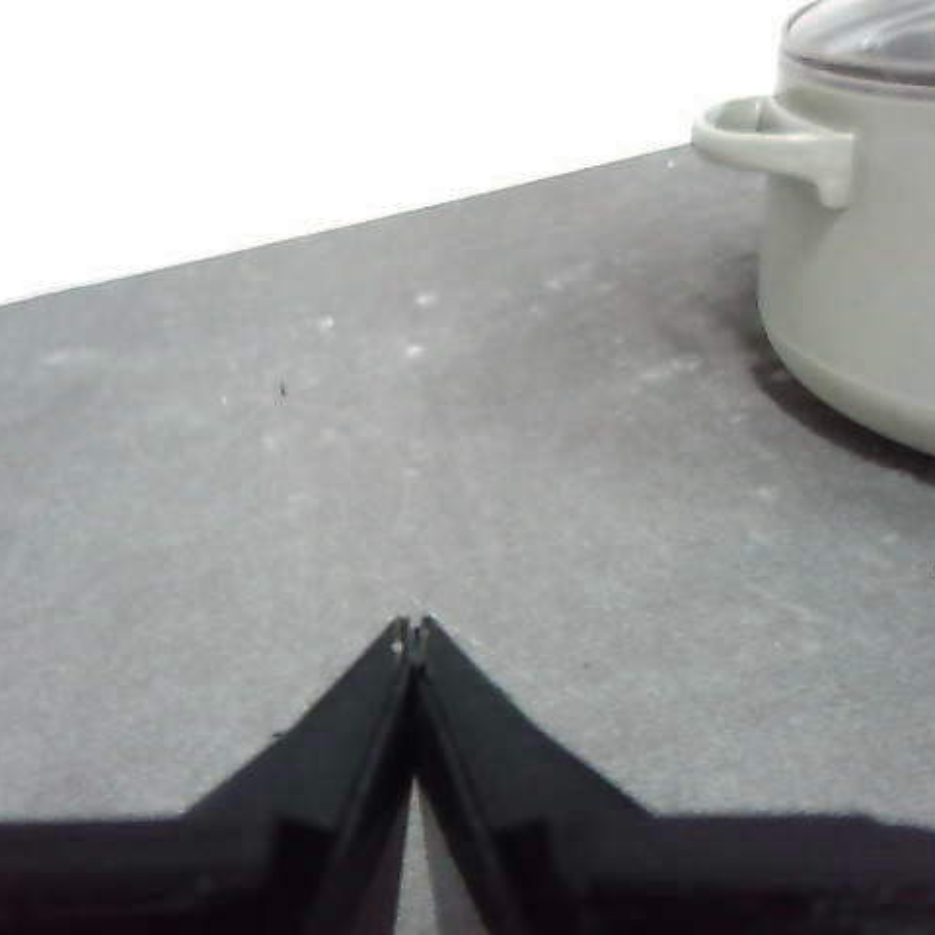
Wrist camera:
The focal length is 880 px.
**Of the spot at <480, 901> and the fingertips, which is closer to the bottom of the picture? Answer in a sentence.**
The spot at <480, 901> is nearer the bottom of the picture than the fingertips.

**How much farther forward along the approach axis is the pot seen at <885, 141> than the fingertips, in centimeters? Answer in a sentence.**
Along the tool axis, the pot seen at <885, 141> sits beyond the tool tip by 18.4 centimeters.

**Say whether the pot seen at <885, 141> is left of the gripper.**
No

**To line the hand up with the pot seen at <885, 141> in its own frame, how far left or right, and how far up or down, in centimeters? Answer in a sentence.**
The alignment correction needed for the pot seen at <885, 141> in the gripper's frame is 15.0 centimeters to the right and 7.0 centimeters up.

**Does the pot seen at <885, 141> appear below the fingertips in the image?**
No.

